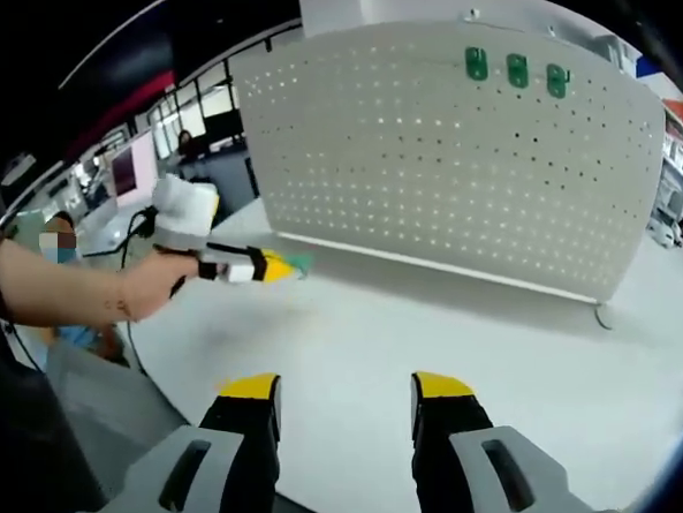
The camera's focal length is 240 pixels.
The range from the camera to pixel (171, 119) is 3937 mm.
The estimated distance from pixel (171, 119) to the pegboard at (456, 172) is 6278 mm.
Along the camera's viewing axis, pixel (328, 213) is 426 mm out.
The estimated depth of the pegboard at (456, 172) from the camera is 281 mm.
